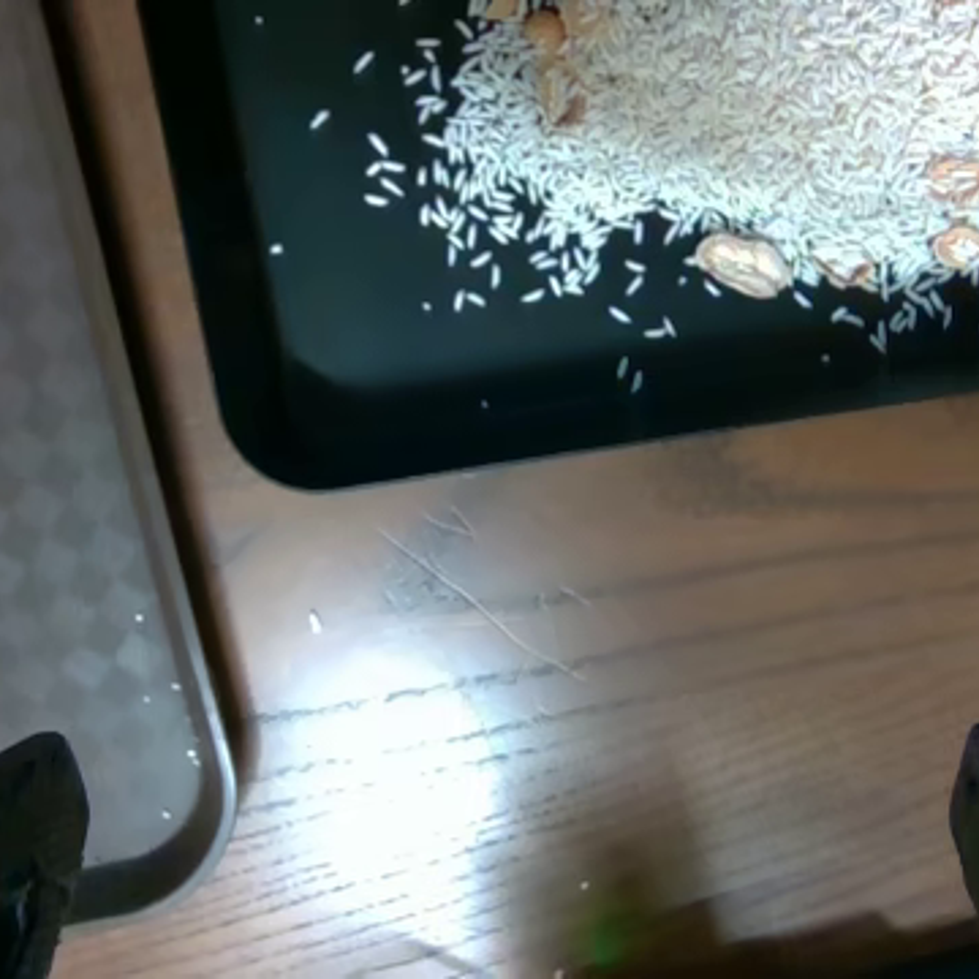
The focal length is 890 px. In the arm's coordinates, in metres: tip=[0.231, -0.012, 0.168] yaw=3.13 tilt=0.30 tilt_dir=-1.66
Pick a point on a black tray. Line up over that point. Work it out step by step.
Black tray: pixel (379, 390)
Spot straight below the gripper: (489, 521)
Gap right in the picture ≈ -0.033 m
Gap up in the picture ≈ 0.041 m
Picture right, in the arm's axes = (cos(yaw), sin(yaw)) = (cos(3.13), sin(3.13)) = (-1.000, 0.012)
Picture up, in the arm's axes = (-sin(yaw), cos(yaw)) = (-0.012, -1.000)
Move = gap right × picture right + gap up × picture up = -0.033 × (-1.000, 0.012) + 0.041 × (-0.012, -1.000) = (0.033, -0.041) m
New position = tip + move = (0.231, -0.012) + (0.033, -0.041) = (0.264, -0.053) m
Length of the move = √(0.033² + (-0.041)²) = 0.053 m
Lined up before the move (within 0.02 m)? 0.053 ≥ 0.02, so no
